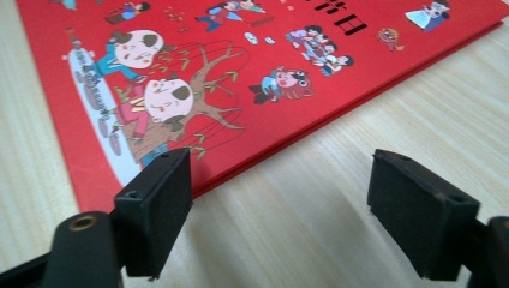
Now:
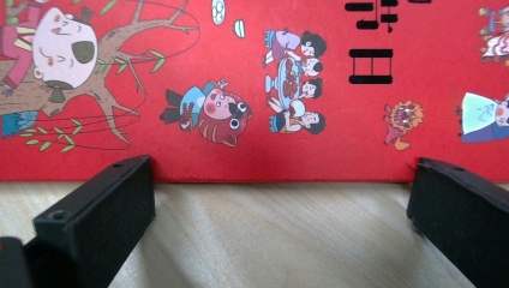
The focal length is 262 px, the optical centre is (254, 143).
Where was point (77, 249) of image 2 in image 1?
on the gripper
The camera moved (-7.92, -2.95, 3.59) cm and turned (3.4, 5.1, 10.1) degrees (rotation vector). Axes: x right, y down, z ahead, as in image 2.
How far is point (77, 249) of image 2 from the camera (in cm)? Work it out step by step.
Same point in image 1: it moves with the camera, so can't triangulate
Estimated depth ≈ 5.2 cm
